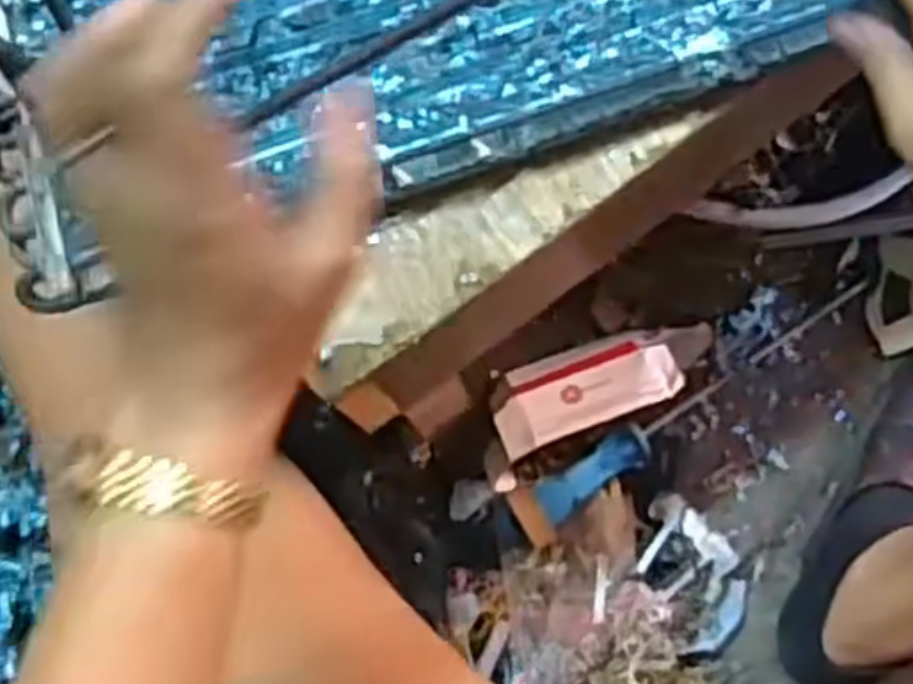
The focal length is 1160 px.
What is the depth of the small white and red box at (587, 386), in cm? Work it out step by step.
Edge pixels: (493, 425), (711, 337)
Physical span ≈ 15.9 cm
Span in pixels = √((711 − 493)² + (425 − 337)²) = 235 px
Distance from the camera = focal length × physical span / span in pixels = 1160 × 15.9 / 235 = 78.5 cm
